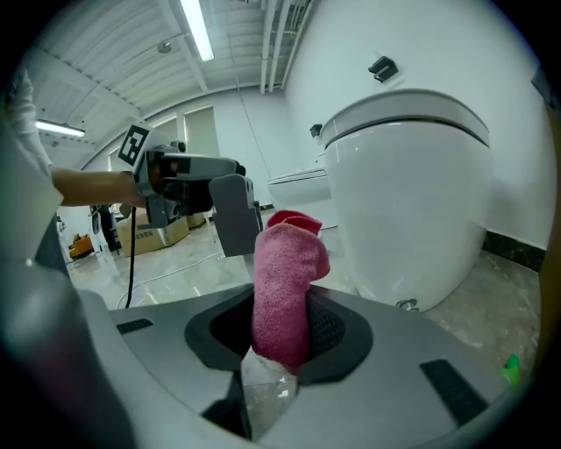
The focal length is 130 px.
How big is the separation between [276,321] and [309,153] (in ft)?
7.262

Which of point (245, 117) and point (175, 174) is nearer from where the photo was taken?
point (175, 174)

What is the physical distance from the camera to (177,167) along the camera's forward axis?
130 millimetres

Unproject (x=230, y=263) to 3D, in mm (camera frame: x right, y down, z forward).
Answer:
(-310, 241, 728)

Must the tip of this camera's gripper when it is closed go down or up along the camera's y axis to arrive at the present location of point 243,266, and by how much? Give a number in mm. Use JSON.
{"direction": "down", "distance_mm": 183}

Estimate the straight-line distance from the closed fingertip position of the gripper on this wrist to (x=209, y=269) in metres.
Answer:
0.744

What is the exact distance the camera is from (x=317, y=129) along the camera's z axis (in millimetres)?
1435

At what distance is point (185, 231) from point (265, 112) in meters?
2.623

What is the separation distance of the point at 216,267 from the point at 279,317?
756mm

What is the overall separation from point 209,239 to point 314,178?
1156 millimetres

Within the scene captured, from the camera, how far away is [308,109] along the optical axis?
1.505 metres

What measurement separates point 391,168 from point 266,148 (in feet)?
8.782

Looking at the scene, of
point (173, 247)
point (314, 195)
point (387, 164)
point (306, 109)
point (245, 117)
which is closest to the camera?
point (387, 164)

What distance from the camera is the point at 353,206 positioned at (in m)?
0.239

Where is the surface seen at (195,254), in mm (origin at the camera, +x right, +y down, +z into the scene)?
(-682, 253, 915)

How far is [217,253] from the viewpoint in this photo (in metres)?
0.877

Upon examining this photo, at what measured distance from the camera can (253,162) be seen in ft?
7.983

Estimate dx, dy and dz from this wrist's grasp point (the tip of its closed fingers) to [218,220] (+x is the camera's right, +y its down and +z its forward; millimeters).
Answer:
(-68, -55, 38)

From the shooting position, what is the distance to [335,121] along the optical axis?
0.191 metres

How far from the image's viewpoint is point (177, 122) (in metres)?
2.018

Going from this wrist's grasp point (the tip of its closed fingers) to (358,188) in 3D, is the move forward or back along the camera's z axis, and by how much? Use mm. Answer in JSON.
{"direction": "forward", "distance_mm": 101}

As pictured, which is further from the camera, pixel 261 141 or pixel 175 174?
pixel 261 141

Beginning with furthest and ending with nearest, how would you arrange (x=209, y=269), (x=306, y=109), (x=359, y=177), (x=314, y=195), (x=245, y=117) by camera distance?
(x=245, y=117), (x=306, y=109), (x=314, y=195), (x=209, y=269), (x=359, y=177)

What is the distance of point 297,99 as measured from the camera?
168.4 cm

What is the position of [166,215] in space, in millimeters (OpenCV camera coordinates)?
(-178, -11, 165)

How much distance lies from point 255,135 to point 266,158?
51.9 centimetres

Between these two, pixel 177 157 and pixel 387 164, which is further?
pixel 387 164
